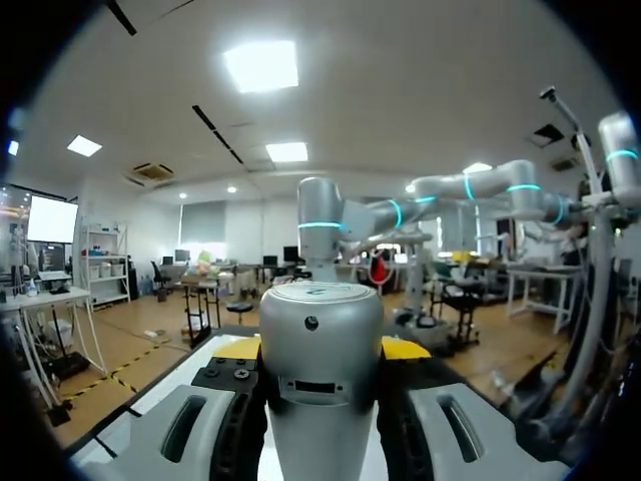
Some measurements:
Query: What's the depth of the point at (246, 163) in this frame?
Result: That's 340 cm.
Query: What's the depth of the point at (499, 278) in this frame?
Result: That's 343 cm.
Query: What's the depth of the point at (364, 155) in this frame?
Result: That's 332 cm.
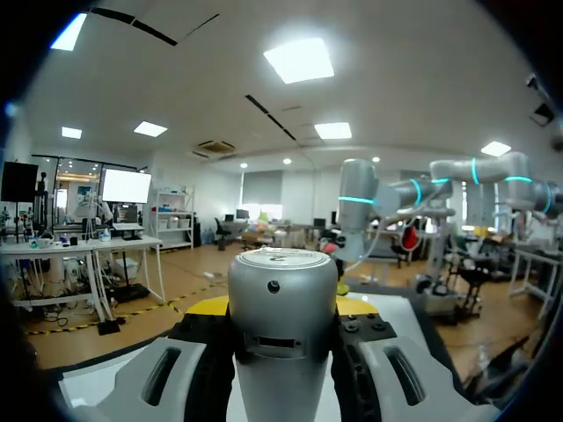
Query: What's the depth of the point at (306, 222) in this frame?
Result: That's 504 cm.
Query: What's the depth of the point at (406, 88) in this frame?
Result: That's 151 cm.
Query: What's the depth of the point at (215, 102) in this frame?
Result: That's 219 cm.
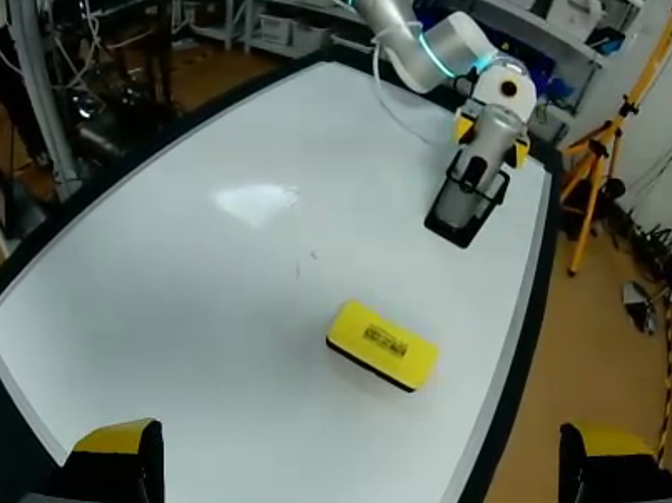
Query: What's the depth of the point at (397, 17) in this frame?
Result: That's 47 cm.
Query: What's the depth of the point at (605, 284) in this frame?
Result: That's 161 cm.
Query: What's the depth of the point at (107, 157) in this frame?
Result: That's 117 cm.
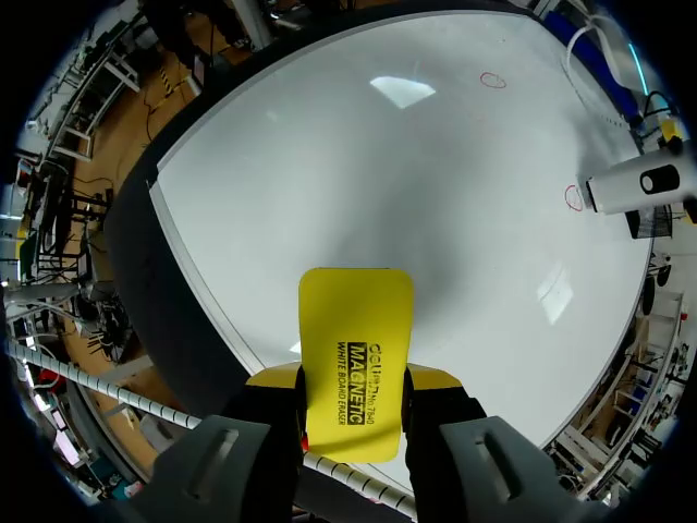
Query: What's the depth of the point at (186, 211) in this frame?
Result: That's 17 cm.
Query: What's the depth of the point at (310, 305) in this frame?
Result: That's 9 cm.
Query: What's the depth of the point at (367, 282) in this frame?
Result: That's 9 cm.
